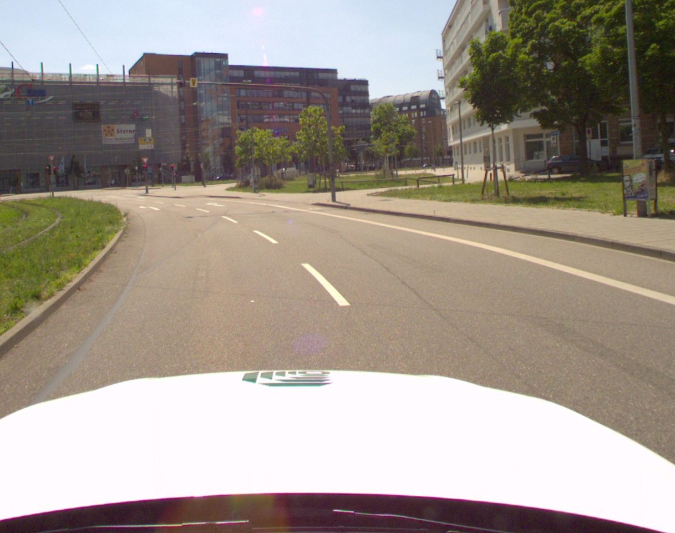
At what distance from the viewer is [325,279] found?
25.7ft

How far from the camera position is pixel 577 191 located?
21.7 m

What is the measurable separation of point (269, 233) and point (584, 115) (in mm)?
23508

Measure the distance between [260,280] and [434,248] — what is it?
4.06 meters

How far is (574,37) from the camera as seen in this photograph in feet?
95.5

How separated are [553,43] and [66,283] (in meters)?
28.8

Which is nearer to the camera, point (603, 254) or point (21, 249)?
point (603, 254)

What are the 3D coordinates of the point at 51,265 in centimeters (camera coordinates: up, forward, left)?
(-1, 845, 468)

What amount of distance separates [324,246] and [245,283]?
390 cm

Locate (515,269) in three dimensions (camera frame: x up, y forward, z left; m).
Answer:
(0.00, 8.32, -2.54)

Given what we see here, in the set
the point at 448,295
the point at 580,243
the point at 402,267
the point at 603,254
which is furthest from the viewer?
the point at 580,243

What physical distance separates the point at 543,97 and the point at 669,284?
28850mm

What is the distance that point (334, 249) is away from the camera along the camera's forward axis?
1096 centimetres

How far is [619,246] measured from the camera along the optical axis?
31.9 feet

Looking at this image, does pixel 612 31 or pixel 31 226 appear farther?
pixel 612 31

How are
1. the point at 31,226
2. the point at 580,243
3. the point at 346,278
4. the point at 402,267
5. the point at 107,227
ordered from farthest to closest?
the point at 31,226
the point at 107,227
the point at 580,243
the point at 402,267
the point at 346,278

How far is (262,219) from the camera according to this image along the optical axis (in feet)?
62.3

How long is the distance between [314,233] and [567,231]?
5898 mm

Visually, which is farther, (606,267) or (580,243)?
(580,243)

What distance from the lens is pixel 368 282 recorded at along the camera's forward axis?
773 centimetres

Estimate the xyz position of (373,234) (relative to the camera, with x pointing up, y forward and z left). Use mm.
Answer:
(794, 13371, -806)

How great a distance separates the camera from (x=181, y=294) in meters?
7.10

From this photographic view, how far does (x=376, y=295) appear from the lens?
22.3 feet
